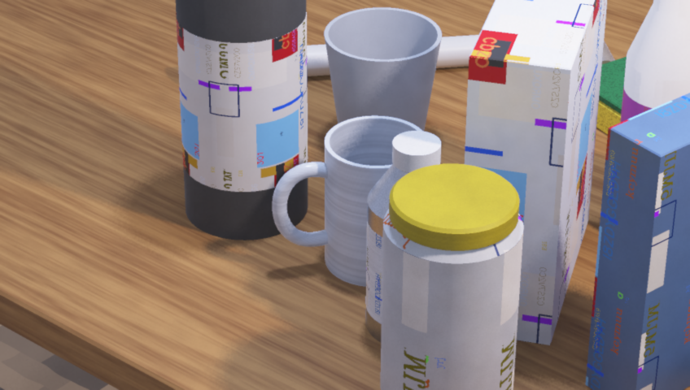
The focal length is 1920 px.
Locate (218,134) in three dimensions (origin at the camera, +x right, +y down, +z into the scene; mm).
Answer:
(-86, -41, 1295)

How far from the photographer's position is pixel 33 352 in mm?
2641

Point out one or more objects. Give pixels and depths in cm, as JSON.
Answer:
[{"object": "jar", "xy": [451, 280], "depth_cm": 109.4}]

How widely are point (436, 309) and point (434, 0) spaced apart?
0.600 meters

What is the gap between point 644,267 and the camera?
111.5 centimetres

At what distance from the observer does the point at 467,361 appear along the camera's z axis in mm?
1126

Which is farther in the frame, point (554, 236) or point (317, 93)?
point (317, 93)

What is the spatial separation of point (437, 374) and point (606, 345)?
11.2 cm

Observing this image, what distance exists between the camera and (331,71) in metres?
1.400

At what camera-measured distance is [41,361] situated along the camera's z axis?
103.29 inches

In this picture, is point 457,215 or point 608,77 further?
point 608,77

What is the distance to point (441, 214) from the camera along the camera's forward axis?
1094 mm

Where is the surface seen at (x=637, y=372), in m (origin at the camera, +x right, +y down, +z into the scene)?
(0.176, 0.107, 1.153)

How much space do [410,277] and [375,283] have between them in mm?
115

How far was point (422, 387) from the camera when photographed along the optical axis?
1.140m

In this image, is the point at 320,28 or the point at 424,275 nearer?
the point at 424,275

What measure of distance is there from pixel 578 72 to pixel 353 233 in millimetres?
199

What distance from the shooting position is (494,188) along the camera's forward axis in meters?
1.119
